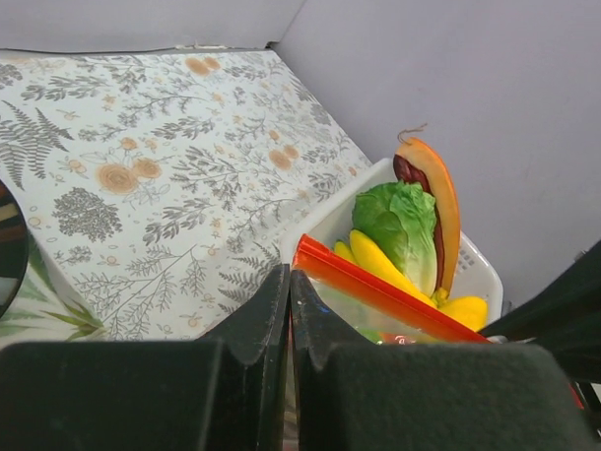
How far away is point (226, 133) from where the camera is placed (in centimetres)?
56.7

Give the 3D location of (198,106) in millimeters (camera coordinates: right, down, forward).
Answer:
(-150, -174, 563)

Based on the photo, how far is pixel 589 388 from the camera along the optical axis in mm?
468

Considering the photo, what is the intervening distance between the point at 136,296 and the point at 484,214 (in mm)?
663

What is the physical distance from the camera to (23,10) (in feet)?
1.352

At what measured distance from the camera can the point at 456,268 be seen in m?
0.609

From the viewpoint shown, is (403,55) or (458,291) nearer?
(458,291)

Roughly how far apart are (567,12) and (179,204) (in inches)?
25.39

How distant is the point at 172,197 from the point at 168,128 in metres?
0.114

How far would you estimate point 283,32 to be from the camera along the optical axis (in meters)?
0.839

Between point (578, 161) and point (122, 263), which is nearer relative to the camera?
point (122, 263)

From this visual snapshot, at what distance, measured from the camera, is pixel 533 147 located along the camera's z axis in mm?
681

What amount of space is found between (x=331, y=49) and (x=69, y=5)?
50.3 cm

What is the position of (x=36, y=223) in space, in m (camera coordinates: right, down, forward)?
(-0.235, -0.002, 0.336)

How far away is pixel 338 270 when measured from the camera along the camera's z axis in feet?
0.499

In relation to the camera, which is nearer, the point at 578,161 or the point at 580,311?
the point at 580,311

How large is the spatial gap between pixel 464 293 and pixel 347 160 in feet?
1.042

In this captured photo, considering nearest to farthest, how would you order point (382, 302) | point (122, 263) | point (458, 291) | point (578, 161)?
point (382, 302) < point (122, 263) < point (458, 291) < point (578, 161)

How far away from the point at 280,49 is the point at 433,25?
33.2 centimetres

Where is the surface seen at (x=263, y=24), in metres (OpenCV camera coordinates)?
(-0.073, -0.399, 0.763)

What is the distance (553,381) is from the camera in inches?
1.26

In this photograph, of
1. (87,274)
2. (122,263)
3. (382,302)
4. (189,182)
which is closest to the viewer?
(382,302)

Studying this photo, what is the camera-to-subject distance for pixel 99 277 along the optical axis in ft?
1.123
